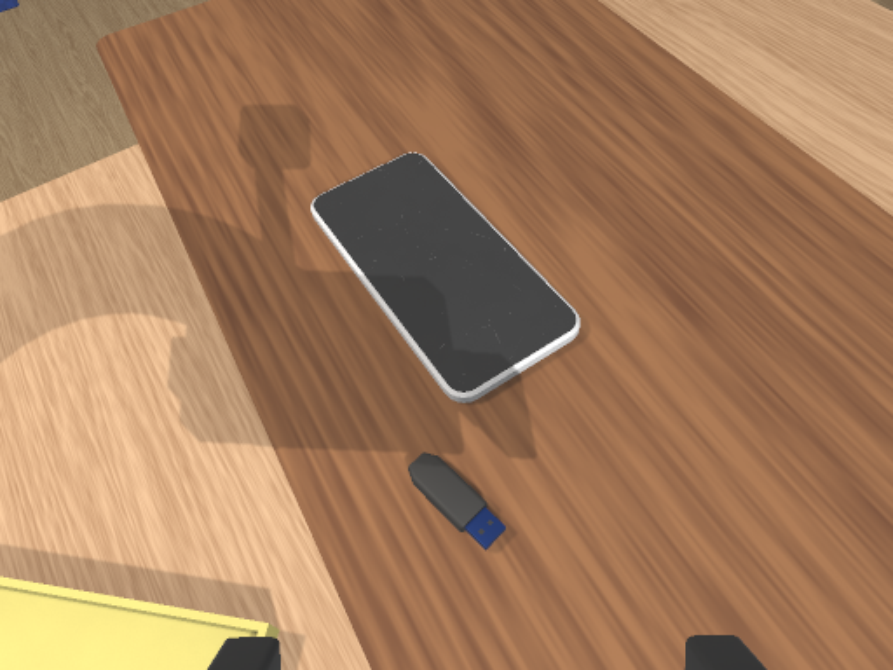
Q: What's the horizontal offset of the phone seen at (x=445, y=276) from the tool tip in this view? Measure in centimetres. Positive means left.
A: +0.7
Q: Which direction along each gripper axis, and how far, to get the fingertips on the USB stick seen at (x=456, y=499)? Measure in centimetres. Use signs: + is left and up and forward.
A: [+0.3, +0.3, +11.7]
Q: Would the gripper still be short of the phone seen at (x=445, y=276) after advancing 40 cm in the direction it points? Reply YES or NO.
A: NO
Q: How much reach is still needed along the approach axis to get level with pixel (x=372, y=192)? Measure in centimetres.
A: 22.9
